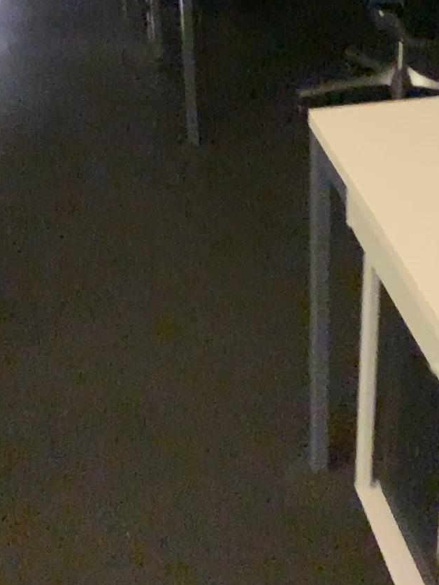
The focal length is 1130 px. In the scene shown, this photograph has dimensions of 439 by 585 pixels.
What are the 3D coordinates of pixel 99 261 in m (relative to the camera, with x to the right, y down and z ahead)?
(-0.29, -0.08, 2.83)

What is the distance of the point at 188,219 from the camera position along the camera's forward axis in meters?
2.99

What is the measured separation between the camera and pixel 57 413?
91.4 inches

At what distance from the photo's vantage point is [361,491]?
1806 mm

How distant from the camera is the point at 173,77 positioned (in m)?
3.77

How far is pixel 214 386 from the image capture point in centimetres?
238

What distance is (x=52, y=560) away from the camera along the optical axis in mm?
1998

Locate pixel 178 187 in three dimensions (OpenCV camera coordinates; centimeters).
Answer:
(-12, -29, 315)

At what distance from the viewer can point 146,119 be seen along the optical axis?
140 inches

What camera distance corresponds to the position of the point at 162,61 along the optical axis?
389 cm

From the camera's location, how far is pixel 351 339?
2.52 meters
